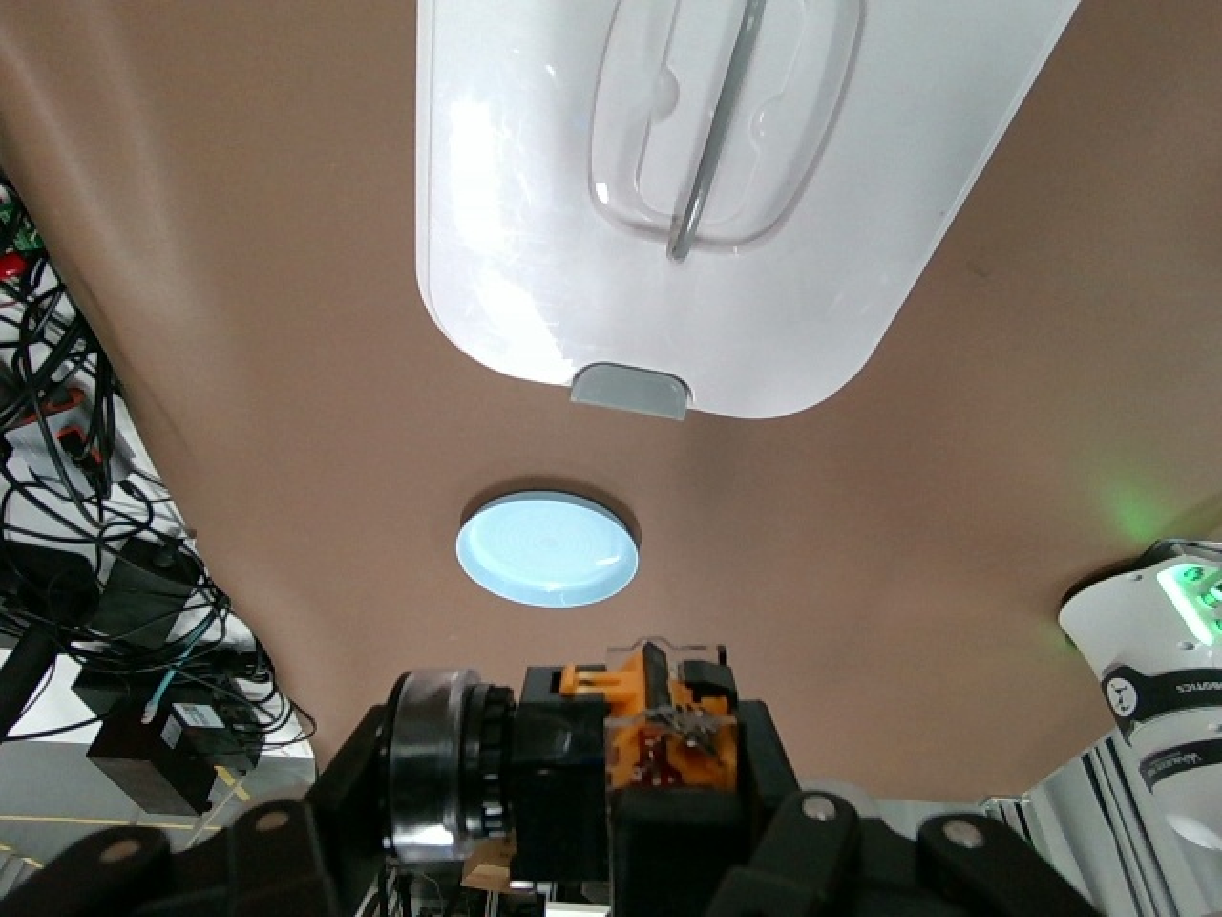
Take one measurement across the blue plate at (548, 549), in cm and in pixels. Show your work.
True span ≈ 18.6 cm
Edges: (457, 549), (636, 549)
Apparent span = 636 − 457 = 179 px
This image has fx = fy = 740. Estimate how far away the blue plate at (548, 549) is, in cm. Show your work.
Depth = focal length × true span / apparent span = 740 × 18.6 / 179 = 76.9 cm
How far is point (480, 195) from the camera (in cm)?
32.6
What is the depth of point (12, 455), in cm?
70.5
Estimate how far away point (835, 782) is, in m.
1.237
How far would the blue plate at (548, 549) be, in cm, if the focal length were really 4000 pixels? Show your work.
Depth = focal length × true span / apparent span = 4000 × 18.6 / 179 = 415.6 cm
